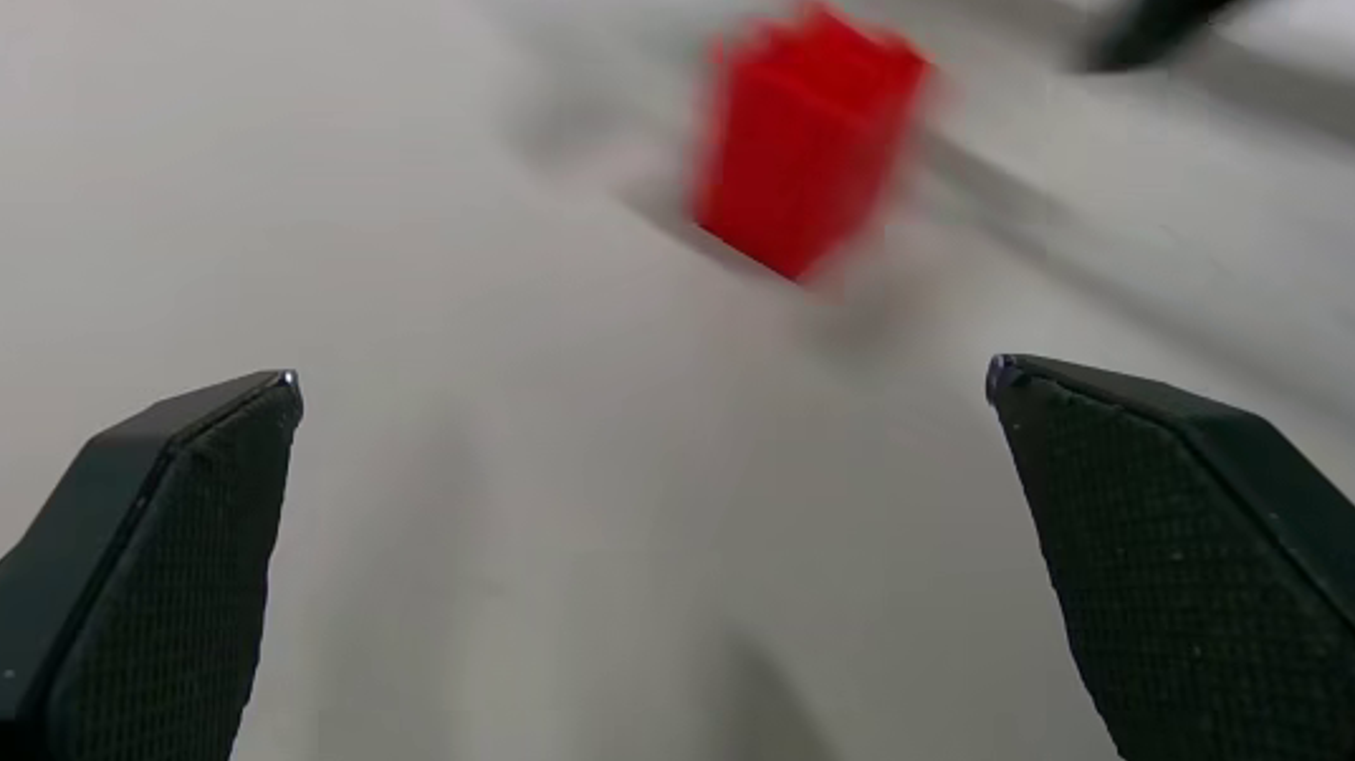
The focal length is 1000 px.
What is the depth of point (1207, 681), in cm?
6.8
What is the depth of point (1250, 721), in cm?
6.4
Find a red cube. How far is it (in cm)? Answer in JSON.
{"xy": [810, 137], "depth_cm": 17.9}
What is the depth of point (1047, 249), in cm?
21.7
